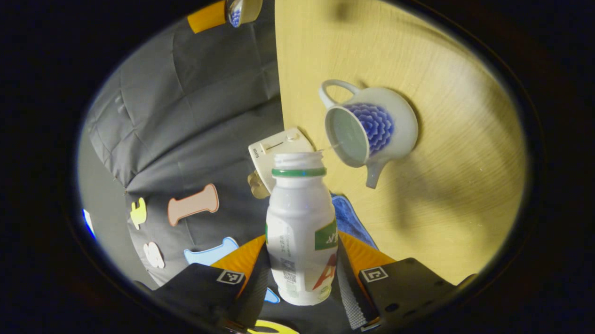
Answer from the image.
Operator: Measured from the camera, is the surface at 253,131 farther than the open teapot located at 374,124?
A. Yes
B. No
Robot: A. Yes
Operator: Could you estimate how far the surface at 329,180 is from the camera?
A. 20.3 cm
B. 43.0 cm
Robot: B. 43.0 cm
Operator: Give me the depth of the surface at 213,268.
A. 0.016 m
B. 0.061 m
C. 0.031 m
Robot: B. 0.061 m
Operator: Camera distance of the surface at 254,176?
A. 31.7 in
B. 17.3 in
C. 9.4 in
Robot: B. 17.3 in
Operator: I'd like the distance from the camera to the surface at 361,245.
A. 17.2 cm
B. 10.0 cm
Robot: B. 10.0 cm
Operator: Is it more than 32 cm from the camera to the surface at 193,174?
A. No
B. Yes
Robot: B. Yes
